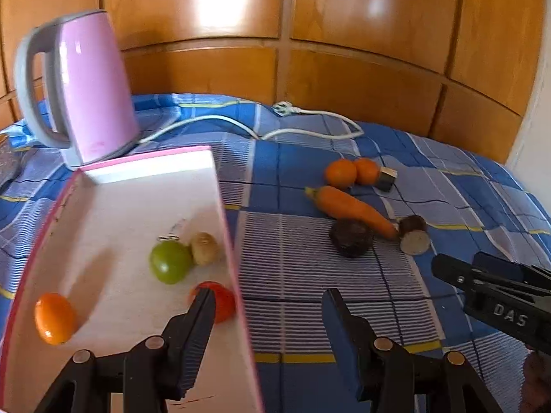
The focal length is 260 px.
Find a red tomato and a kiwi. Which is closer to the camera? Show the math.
Red tomato: at (224, 300), depth ≈ 15.8 cm
Kiwi: at (203, 248), depth ≈ 18.7 cm
Compare the depths: 15.8 < 18.7
Closer: red tomato
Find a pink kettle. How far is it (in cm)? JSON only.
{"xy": [81, 88], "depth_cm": 23.8}
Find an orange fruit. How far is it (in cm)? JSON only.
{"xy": [54, 318], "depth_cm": 12.3}
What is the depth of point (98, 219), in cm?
23.5
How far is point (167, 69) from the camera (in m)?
0.42
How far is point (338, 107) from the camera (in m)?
0.49
